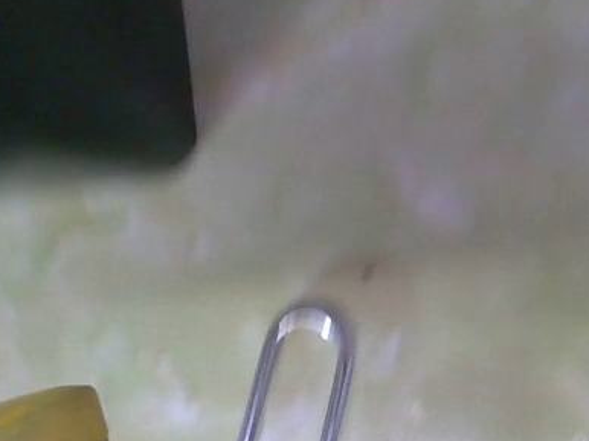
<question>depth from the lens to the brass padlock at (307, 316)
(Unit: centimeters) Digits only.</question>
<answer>15.9</answer>
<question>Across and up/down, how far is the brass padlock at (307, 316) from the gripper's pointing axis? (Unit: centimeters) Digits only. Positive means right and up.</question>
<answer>(-2.2, -2.8)</answer>
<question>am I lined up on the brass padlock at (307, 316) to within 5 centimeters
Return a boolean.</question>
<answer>True</answer>
